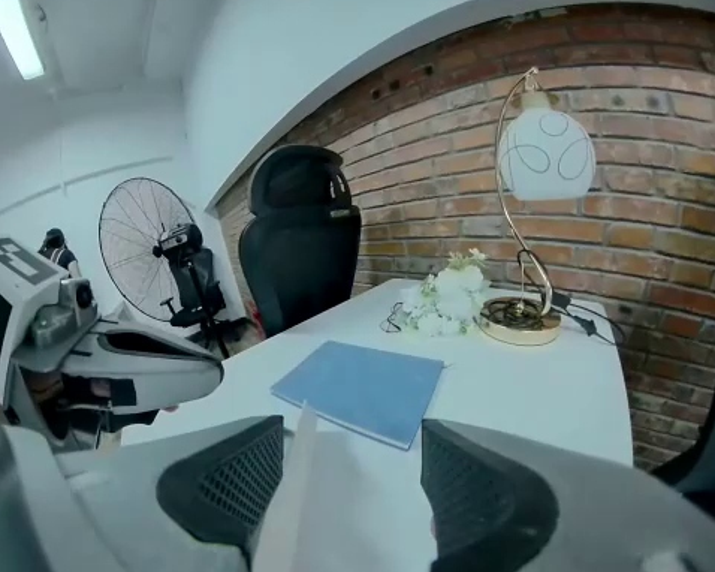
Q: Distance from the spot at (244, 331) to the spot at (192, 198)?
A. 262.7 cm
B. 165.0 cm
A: B
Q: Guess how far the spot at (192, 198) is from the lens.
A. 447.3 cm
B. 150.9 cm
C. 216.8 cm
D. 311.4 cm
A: C
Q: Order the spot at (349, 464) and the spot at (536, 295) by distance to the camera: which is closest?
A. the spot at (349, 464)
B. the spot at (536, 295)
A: A
